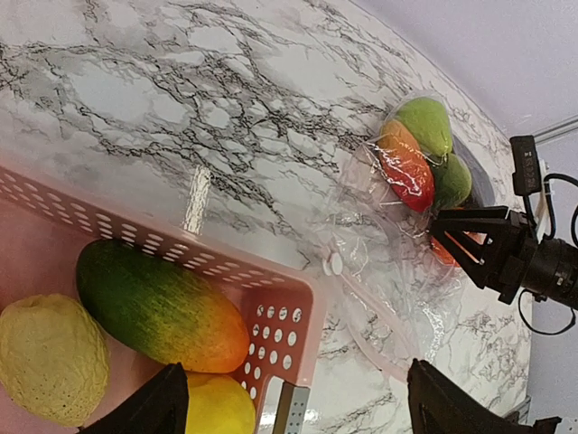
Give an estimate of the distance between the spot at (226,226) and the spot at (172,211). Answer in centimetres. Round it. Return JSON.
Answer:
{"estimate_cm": 4}
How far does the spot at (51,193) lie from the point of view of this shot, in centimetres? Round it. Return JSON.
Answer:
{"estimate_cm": 12}
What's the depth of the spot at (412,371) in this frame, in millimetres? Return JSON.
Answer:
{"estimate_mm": 90}
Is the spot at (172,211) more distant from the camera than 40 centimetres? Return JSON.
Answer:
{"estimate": false}
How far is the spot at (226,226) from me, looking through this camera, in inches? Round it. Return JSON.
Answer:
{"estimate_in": 10}
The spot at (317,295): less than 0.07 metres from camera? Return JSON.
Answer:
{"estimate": false}
